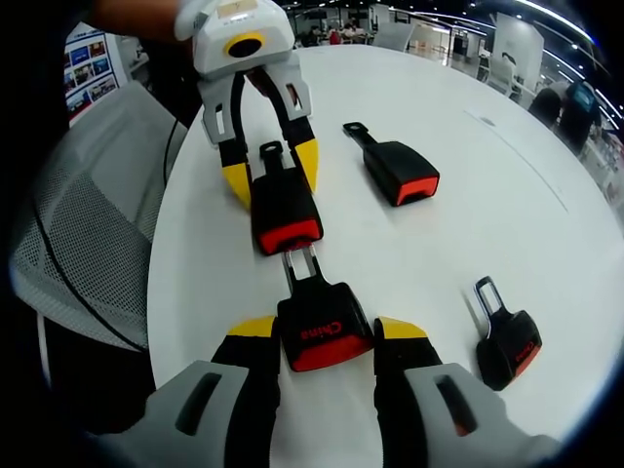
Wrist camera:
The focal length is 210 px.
Let me know the depth of the point at [350, 67]. Use a full sentence. The camera sees the point at [350, 67] at a depth of 548 millimetres.
In this picture, how far from the camera is the point at [183, 267]? Use a full sentence. The distance from the camera to the point at [183, 267] is 162 millimetres.
Estimate the distance between the camera and the point at [384, 304]. Use a full sentence. The camera depth at the point at [384, 304] is 131 millimetres.
What depth would a depth sensor at the camera report for the point at [433, 213]? Use a full sentence. The camera's distance to the point at [433, 213] comes out to 171 millimetres.
Taking 40 millimetres as the threshold, is the point at [427, 346] beyond it from the camera? Reply YES or NO. YES
